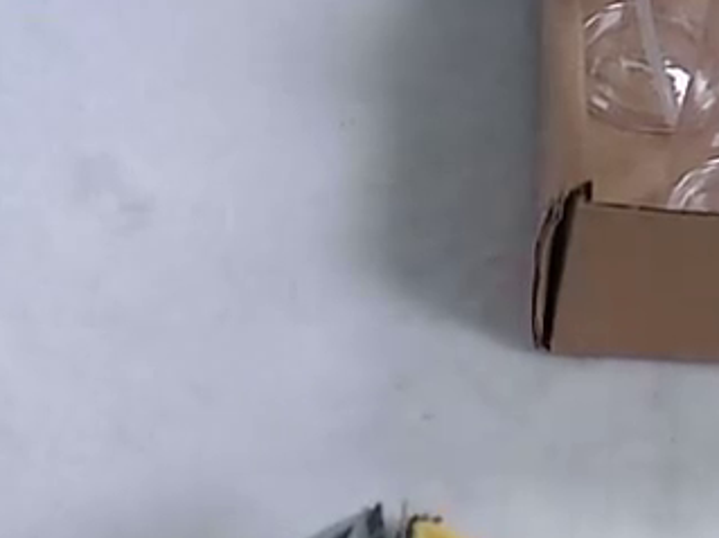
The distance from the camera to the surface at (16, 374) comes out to 8.2 inches.
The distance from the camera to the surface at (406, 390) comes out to 7.8 inches.
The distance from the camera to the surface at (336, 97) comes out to 9.4 inches.
